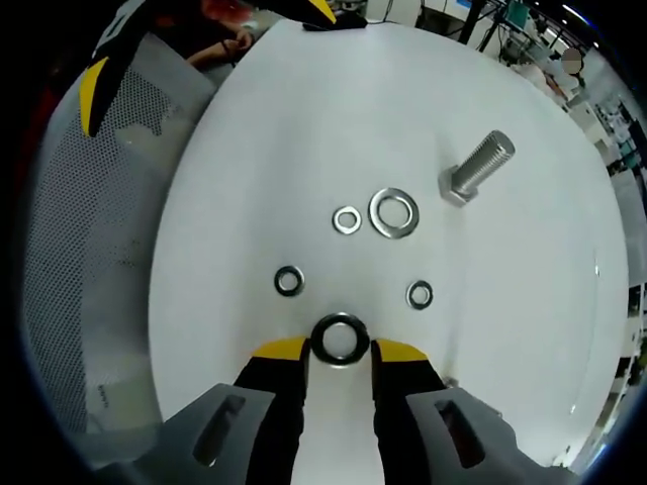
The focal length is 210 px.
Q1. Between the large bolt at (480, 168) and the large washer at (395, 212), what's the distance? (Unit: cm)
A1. I get 6.7 cm.

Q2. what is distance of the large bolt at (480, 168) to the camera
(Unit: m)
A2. It's about 0.104 m away.

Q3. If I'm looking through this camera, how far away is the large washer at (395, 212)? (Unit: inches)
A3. It's roughly 5.6 in from the lens.

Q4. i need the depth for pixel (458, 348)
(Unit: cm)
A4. I'd estimate 12.1 cm.

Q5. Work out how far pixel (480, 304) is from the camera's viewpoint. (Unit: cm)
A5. About 12.8 cm from the camera.

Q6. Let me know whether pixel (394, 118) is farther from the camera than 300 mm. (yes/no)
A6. no

